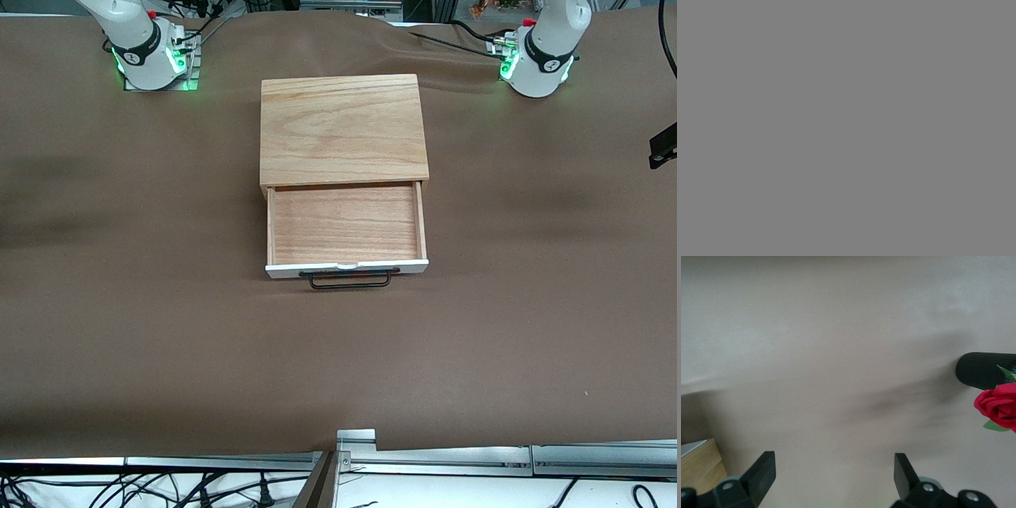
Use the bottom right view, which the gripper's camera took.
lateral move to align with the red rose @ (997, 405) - right: 20 centimetres
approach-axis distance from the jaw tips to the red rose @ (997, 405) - 9 centimetres
